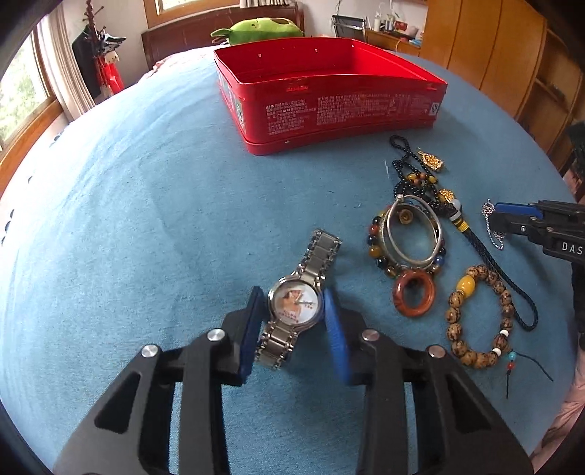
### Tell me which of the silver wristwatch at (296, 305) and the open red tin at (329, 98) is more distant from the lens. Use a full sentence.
For the silver wristwatch at (296, 305) versus the open red tin at (329, 98), the deeper object is the open red tin.

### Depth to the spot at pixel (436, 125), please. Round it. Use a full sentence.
As far as I can tell, the spot at pixel (436, 125) is 0.23 m from the camera.

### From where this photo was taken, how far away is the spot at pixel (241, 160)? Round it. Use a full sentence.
The depth at the spot at pixel (241, 160) is 0.18 m.

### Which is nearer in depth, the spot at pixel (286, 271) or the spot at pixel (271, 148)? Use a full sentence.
Between the spot at pixel (286, 271) and the spot at pixel (271, 148), the one that comes first in depth is the spot at pixel (286, 271).

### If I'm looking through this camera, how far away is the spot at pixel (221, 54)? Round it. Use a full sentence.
Relative to the camera, the spot at pixel (221, 54) sits at a depth of 0.24 m.

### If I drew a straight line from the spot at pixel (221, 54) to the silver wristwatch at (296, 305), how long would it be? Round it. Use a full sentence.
The actual distance between the spot at pixel (221, 54) and the silver wristwatch at (296, 305) is close to 0.36 m.

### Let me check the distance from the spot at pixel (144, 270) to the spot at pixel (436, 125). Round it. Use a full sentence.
The direct distance between the spot at pixel (144, 270) and the spot at pixel (436, 125) works out to 0.36 m.

